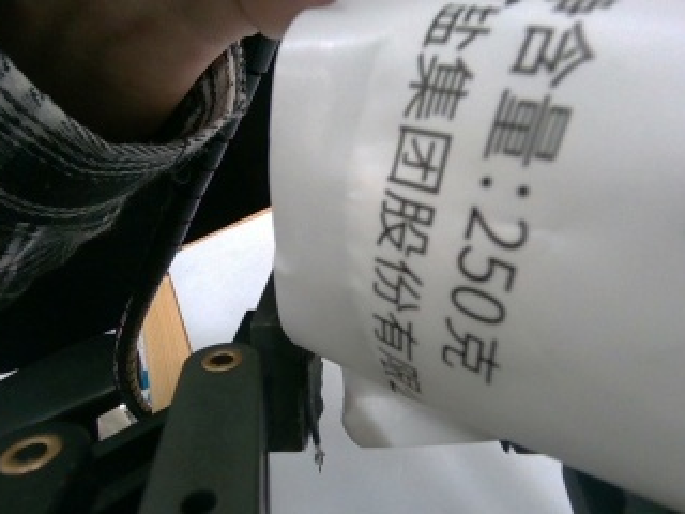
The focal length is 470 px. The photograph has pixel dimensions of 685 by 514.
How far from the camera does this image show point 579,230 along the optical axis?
0.160 ft

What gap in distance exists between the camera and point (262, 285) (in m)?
0.346

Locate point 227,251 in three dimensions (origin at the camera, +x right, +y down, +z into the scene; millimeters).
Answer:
(-97, -5, 397)

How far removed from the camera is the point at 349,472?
208 mm

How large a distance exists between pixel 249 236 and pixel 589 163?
37.5 cm

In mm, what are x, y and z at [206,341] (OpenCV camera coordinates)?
(-90, 56, 312)

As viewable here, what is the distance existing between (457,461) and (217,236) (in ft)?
0.970

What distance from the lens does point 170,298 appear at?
0.376 meters

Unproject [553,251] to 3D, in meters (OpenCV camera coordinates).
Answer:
(0.023, -0.001, 0.051)

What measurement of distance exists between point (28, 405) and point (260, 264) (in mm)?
217

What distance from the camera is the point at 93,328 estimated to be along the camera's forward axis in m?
0.442

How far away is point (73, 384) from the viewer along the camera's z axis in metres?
0.384

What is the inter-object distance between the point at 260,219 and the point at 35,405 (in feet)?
0.769

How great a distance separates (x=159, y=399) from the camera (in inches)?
12.02

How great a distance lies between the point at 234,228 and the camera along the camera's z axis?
429 mm

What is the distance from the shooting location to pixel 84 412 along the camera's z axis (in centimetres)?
37.1
